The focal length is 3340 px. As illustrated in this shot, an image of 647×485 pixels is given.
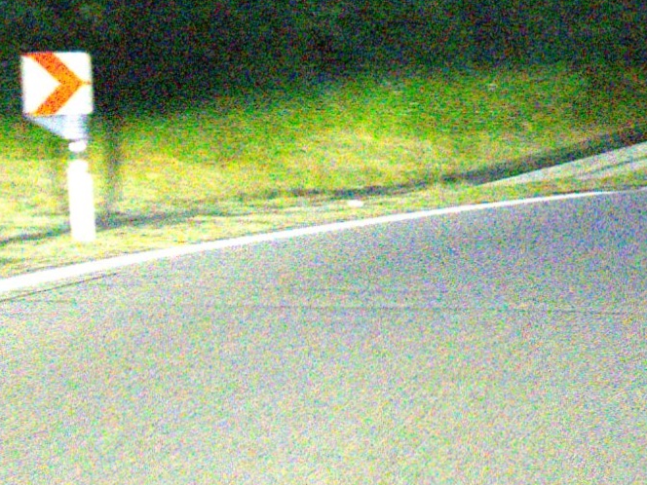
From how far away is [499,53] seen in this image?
157 feet

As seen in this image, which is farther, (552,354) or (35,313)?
(35,313)

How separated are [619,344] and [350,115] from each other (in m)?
26.7

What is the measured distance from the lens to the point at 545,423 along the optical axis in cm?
1472

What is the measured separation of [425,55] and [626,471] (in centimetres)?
3510

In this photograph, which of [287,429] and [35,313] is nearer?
[287,429]

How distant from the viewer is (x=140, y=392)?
15.9m

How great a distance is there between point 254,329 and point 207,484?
6983mm

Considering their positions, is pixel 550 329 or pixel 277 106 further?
pixel 277 106

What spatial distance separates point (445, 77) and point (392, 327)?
28234mm

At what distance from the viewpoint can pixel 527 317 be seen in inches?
807

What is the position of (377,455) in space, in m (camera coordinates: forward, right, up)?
(13.47, 0.22, -0.85)

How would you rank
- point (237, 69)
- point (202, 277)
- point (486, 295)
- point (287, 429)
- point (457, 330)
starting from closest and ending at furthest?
1. point (287, 429)
2. point (457, 330)
3. point (486, 295)
4. point (202, 277)
5. point (237, 69)

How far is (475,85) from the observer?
48098 mm

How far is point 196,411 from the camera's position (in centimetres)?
1498

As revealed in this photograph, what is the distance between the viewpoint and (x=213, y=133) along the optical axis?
4014cm

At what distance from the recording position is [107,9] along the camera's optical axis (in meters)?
36.5

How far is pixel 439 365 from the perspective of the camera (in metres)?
17.4

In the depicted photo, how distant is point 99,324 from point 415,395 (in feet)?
14.3

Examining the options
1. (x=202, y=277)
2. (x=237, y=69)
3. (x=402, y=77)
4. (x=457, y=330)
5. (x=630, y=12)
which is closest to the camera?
(x=457, y=330)

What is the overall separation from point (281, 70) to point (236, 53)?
3.80ft

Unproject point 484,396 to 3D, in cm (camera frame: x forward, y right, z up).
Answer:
(1577, 76, -72)

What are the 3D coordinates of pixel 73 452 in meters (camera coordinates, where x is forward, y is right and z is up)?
(13.47, -1.01, -0.84)
